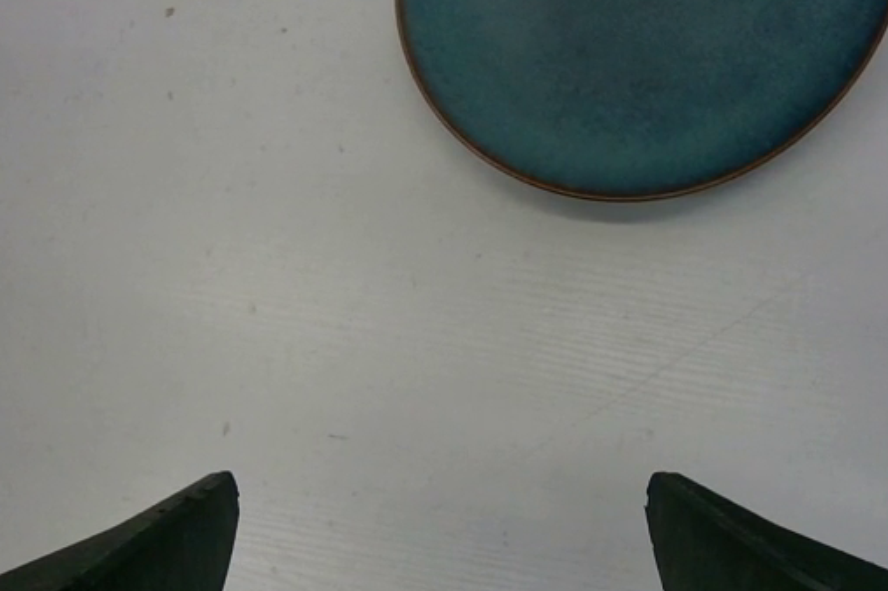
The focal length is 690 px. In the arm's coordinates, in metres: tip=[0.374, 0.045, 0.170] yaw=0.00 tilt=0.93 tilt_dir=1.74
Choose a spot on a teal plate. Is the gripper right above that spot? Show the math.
Teal plate: pixel (649, 65)
Going straight down, the gripper lands at: (526, 457)
Offset right in the image ≈ 0.060 m
Offset up in the image ≈ 0.176 m
Image right, in the arm's axes = (cos(yaw), sin(yaw)) = (cos(0.00), sin(0.00)) = (1.000, 0.000)
Image up, in the arm's axes = (-sin(yaw), cos(yaw)) = (0.000, 1.000)
Move = offset right · image right + offset up · image up = 0.060 · (1.000, 0.000) + 0.176 · (0.000, 1.000) = (0.060, 0.176) m
Goal = tip + move = (0.374, 0.045) + (0.060, 0.176) = (0.434, 0.221) m
Distance to move = √(0.060² + 0.176²) = 0.186 m
Lined up (within 0.02 m)? 0.186 ≥ 0.02, so no
